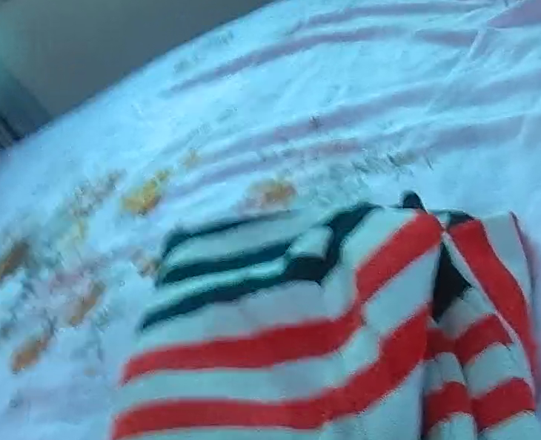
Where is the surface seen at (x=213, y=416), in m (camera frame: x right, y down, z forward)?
(-0.027, 0.088, 0.239)

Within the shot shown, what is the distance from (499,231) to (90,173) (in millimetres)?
643

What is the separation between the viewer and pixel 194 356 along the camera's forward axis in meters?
0.269

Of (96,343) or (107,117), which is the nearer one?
(96,343)

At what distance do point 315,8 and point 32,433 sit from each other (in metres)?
0.745

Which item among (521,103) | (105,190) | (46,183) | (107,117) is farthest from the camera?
(107,117)

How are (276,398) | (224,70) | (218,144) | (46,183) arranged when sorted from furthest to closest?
(46,183) > (224,70) > (218,144) > (276,398)

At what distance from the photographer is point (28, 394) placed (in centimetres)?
44.4

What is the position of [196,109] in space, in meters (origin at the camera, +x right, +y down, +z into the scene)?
(-0.102, -0.153, 0.746)

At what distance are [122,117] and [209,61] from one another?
0.177 metres

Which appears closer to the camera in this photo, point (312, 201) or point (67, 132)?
point (312, 201)

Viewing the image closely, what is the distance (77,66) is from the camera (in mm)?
1921

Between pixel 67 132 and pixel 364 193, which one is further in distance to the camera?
pixel 67 132

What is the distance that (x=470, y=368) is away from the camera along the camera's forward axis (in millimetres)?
221

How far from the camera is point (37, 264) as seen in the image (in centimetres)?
64.4

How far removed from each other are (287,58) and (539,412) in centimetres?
59.6

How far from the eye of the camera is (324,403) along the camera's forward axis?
226 millimetres

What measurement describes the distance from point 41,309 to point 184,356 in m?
0.340

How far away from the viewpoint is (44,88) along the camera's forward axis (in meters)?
1.981

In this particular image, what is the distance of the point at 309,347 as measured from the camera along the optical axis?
0.248 meters

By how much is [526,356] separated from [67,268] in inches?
19.29

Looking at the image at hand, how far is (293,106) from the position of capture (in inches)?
23.33

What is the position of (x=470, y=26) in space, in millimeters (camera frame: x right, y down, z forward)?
(204, -218, 546)
